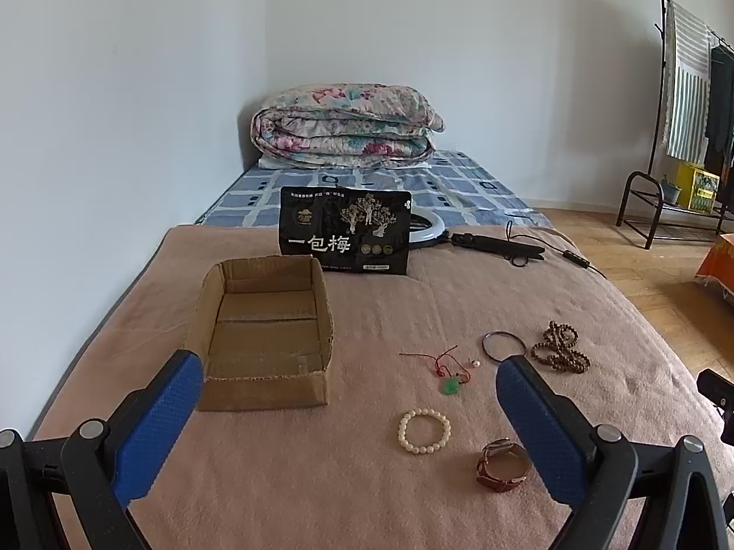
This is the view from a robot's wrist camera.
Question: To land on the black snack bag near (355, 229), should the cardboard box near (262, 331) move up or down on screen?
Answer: up

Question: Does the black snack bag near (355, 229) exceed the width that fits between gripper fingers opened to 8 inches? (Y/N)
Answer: N

